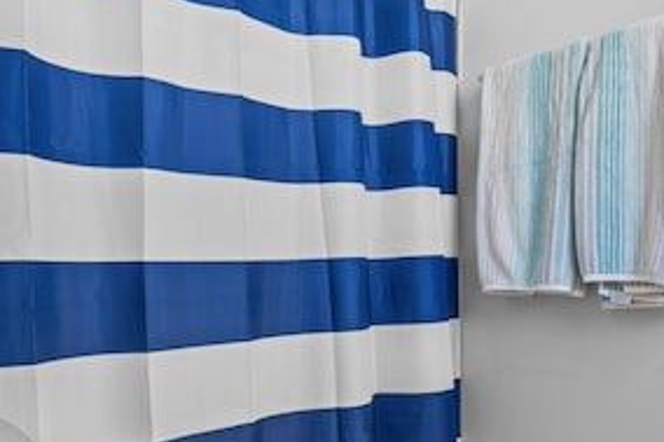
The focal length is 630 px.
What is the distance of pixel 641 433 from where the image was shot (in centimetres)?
134

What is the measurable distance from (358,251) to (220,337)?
40cm

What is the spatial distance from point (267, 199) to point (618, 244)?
30.6 inches

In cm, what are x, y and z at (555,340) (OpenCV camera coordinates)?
(57, 30, 153)

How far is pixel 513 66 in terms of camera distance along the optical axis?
1.57 m

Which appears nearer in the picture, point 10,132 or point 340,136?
point 10,132

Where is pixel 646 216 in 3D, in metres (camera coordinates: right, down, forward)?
(0.69, -0.01, 1.30)

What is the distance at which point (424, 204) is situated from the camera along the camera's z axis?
163 cm

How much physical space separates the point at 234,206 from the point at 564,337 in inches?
33.7

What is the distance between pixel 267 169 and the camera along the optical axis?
142cm

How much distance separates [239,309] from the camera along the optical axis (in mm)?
1348

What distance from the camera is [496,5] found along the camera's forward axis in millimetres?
1708

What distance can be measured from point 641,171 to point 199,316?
98 cm

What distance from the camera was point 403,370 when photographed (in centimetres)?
161

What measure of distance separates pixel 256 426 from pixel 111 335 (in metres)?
0.37

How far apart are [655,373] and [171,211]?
1.09m

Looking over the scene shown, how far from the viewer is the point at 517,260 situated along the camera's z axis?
1532mm

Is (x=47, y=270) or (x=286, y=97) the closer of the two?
(x=47, y=270)

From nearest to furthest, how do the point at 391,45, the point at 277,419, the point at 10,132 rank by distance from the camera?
the point at 10,132 < the point at 277,419 < the point at 391,45

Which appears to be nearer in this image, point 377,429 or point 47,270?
point 47,270

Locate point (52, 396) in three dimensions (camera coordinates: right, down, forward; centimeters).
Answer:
(-47, 30, 113)

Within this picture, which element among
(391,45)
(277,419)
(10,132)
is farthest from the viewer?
(391,45)

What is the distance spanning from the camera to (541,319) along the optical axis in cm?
156
